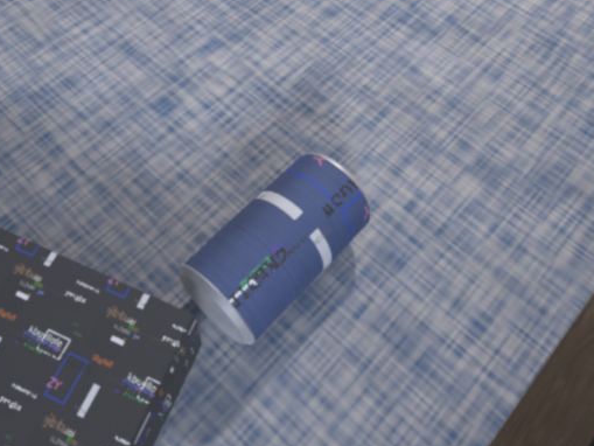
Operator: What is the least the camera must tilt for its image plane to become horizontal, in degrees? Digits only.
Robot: 26
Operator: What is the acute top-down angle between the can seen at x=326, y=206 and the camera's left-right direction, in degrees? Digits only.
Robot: 48
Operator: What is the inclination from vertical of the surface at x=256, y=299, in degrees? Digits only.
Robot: 50
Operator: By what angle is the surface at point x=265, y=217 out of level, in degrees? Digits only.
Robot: 18
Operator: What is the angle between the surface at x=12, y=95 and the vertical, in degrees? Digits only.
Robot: 90
